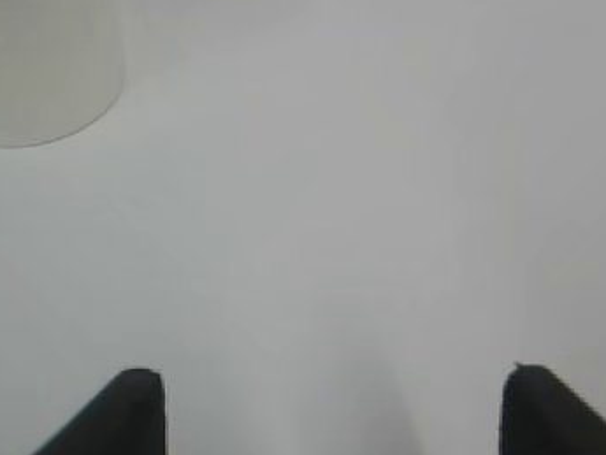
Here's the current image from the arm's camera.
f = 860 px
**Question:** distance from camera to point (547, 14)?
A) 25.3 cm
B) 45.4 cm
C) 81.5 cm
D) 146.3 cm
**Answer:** A)

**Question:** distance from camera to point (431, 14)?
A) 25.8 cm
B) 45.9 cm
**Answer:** A)

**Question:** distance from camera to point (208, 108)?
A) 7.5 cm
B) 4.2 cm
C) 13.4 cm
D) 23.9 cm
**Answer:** D)

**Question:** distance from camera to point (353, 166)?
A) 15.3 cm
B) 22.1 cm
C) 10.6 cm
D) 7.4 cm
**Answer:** B)

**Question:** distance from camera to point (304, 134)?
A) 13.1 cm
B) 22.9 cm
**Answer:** B)

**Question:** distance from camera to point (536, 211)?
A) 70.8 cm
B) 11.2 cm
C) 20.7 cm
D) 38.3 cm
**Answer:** C)

